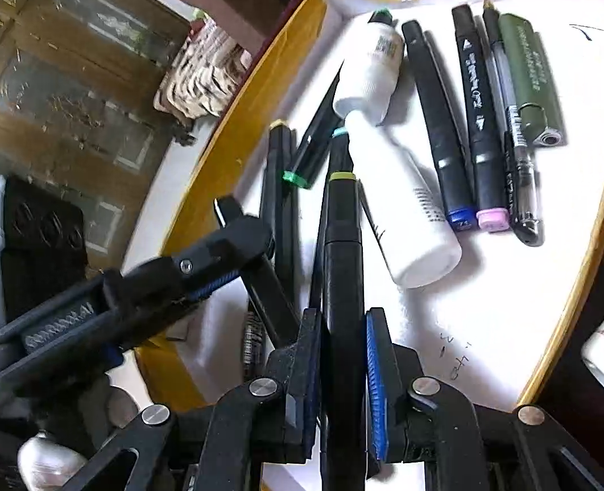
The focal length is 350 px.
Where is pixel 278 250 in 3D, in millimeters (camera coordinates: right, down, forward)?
(-13, 3, 194)

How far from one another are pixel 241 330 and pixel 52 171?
3.05 meters

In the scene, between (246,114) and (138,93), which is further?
(138,93)

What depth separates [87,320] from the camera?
101 mm

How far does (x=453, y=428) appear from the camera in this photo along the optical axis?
6.2cm

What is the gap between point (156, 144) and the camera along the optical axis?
2.87 metres

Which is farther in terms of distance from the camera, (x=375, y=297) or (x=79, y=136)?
(x=79, y=136)

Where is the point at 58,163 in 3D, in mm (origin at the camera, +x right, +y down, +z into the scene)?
(-2075, -657, 2367)

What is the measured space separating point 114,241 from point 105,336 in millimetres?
3162

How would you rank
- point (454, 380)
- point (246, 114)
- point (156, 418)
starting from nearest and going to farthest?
point (156, 418), point (454, 380), point (246, 114)

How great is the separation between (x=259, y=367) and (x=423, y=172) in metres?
0.13

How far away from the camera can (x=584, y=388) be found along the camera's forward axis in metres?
0.09

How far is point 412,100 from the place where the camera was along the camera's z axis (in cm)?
17.3

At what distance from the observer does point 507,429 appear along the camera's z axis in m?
0.06

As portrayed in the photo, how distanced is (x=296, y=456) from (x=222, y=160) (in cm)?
20.9

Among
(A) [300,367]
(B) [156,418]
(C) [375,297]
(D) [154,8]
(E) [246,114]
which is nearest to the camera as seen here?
(B) [156,418]

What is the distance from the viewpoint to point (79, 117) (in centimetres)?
237.7

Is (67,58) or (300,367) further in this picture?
(67,58)

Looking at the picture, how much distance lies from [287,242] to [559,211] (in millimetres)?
140

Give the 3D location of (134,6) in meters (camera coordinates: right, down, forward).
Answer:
(-1.556, -2.068, 2.306)

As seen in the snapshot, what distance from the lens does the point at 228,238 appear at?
0.480 ft

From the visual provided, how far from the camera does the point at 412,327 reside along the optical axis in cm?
13.9

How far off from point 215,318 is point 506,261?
0.606 feet
